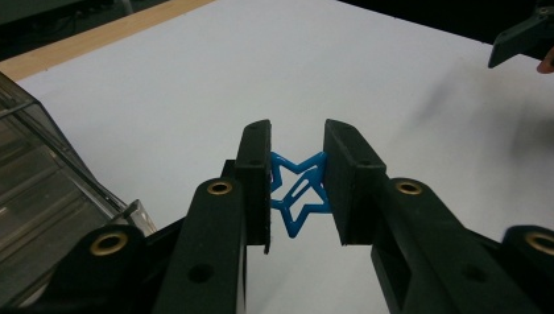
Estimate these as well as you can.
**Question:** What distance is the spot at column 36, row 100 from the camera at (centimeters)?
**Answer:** 12.5cm

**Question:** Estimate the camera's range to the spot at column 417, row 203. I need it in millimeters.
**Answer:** 65mm

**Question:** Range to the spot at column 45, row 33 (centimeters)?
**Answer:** 173.6cm

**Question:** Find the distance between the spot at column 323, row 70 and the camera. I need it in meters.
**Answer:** 0.341m

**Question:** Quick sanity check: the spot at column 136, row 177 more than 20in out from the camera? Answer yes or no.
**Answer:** no

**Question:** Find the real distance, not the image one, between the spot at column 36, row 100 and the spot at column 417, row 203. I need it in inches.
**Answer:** 6.1in

